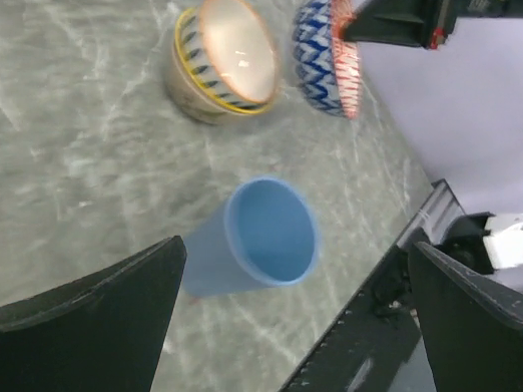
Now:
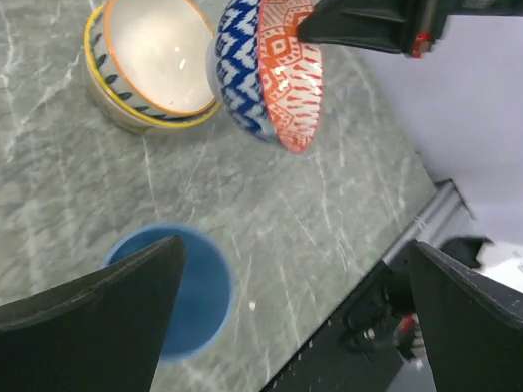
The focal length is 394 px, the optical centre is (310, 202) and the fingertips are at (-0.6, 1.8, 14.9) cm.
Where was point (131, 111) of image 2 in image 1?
[212, 98]
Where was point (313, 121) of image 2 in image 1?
[354, 101]
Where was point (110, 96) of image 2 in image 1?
[195, 84]
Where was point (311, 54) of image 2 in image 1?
[349, 51]
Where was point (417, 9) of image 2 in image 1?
[434, 11]
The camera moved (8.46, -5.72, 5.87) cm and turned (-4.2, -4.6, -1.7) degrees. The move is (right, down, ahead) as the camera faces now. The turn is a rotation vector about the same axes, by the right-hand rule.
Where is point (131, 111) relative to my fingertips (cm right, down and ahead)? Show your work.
Same point in image 1: (212, 98)
Lens distortion: small
With the camera's turn undone = (212, 98) rotated by (4.2, 4.6, 1.7) degrees = (247, 66)
Shift in x = 247 − 131 = 116 px
Pixels from centre = 247 − 310 = -63 px
Depth = (focal length × move right − pixels from centre × move ahead) ÷ shift = (394 × 8.46 − (-63) × 5.87) ÷ 116 = (3333.24 − (-369.81)) ÷ 116 = 3703.05 ÷ 116 = 31.9 cm
Right of the camera = (x − centre x) × depth ÷ focal length = (131 − 310) × 31.9 ÷ 394 = -14.5 cm
Down from the camera = (y − centre y) × depth ÷ focal length = (111 − 202) × 31.9 ÷ 394 = -7.4 cm
From the fingertips = (right, down, depth) − fingertips = (-14.5, -7.4, 31.9) − (-0.6, 1.8, 14.9) = (-13.9, -9.2, 17.0) cm
Is that point where the fingertips would close? no
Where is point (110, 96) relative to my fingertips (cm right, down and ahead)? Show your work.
Same point in image 1: (195, 84)
Lens distortion: small
With the camera's turn undone = (195, 84) rotated by (4.2, 4.6, 1.7) degrees = (230, 52)
Shift in x = 230 − 110 = 120 px
Pixels from centre = 230 − 310 = -80 px
Depth = (focal length × move right − pixels from centre × move ahead) ÷ shift = (394 × 8.46 − (-80) × 5.87) ÷ 120 = (3333.24 − (-469.6)) ÷ 120 = 3802.84 ÷ 120 = 31.7 cm
Right of the camera = (x − centre x) × depth ÷ focal length = (110 − 310) × 31.7 ÷ 394 = -16.1 cm
Down from the camera = (y − centre y) × depth ÷ focal length = (96 − 202) × 31.7 ÷ 394 = -8.5 cm
From the fingertips = (right, down, depth) − fingertips = (-16.1, -8.5, 31.7) − (-0.6, 1.8, 14.9) = (-15.5, -10.3, 16.8) cm
Is that point where the fingertips would close? no
